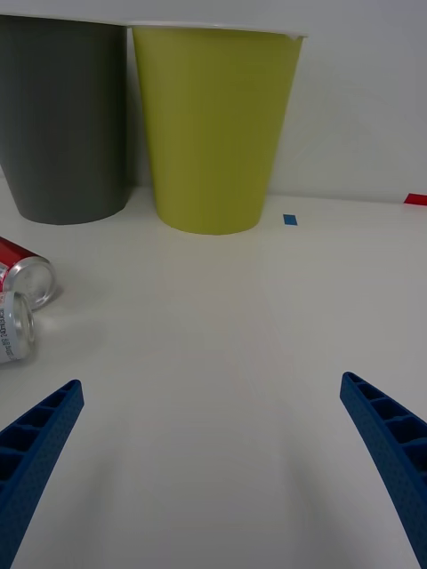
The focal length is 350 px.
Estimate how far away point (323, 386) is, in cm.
27.1
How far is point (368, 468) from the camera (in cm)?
21.9
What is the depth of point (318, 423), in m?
0.24
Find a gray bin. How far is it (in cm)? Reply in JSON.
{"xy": [63, 120], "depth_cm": 39.0}
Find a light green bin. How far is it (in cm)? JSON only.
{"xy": [218, 125], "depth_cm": 38.1}
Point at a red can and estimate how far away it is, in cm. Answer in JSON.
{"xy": [23, 268], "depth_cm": 29.8}
